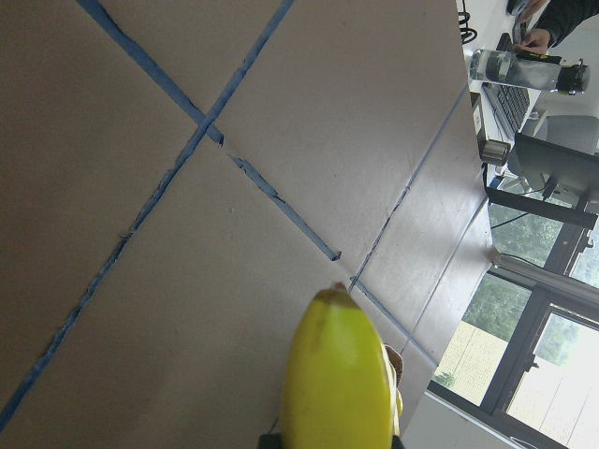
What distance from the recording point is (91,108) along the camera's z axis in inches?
11.16

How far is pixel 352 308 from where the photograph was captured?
0.296 meters

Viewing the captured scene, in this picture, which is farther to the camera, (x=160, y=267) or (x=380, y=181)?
(x=380, y=181)

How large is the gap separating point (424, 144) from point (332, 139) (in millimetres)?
257

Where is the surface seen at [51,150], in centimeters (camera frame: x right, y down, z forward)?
(-15.7, -4.8, 27.3)

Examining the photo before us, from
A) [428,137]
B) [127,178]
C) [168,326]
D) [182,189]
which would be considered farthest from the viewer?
[428,137]

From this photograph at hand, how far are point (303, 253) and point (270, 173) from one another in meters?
0.134

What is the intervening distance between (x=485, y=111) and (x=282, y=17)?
36.92 inches

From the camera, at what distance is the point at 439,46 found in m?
0.623

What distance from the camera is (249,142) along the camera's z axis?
1.320 feet

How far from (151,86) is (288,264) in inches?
10.64

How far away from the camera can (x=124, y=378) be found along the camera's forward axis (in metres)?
0.383

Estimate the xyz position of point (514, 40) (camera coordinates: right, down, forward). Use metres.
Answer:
(0.567, -0.493, 1.148)

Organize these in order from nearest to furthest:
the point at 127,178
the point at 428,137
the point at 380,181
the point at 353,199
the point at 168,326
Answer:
the point at 127,178 → the point at 168,326 → the point at 353,199 → the point at 380,181 → the point at 428,137

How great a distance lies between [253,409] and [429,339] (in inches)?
26.96

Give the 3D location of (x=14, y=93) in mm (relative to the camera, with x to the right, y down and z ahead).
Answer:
(-163, -77, 248)

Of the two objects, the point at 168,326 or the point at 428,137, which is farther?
the point at 428,137

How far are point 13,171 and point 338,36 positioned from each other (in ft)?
1.069

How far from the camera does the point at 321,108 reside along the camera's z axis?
0.467 metres

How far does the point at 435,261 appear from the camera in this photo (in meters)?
0.951

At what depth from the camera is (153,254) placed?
36.2 centimetres

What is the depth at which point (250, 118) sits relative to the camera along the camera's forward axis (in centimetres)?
39.3

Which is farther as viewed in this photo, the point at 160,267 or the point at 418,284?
the point at 418,284
